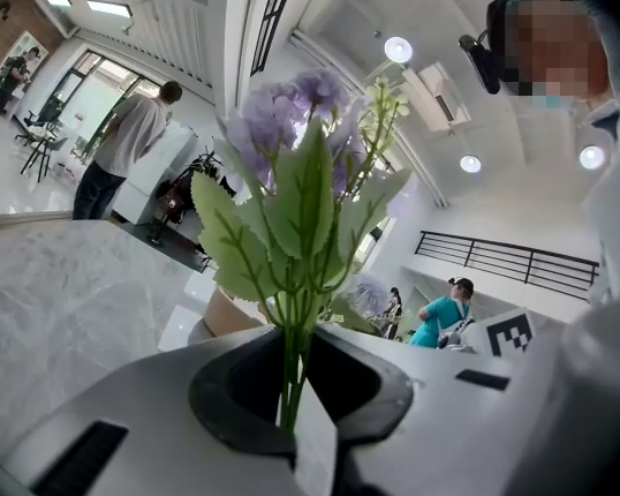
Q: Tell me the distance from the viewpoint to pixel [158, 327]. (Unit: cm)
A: The depth is 24.4 cm.
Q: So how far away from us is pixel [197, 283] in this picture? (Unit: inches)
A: Close to 19.6 in.
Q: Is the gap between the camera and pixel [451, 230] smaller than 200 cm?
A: no
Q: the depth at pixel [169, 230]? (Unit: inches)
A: About 97.0 in from the camera.
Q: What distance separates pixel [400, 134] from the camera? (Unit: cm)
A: It's roughly 362.4 cm from the lens.
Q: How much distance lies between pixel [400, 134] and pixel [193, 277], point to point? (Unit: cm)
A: I get 504.1 cm.
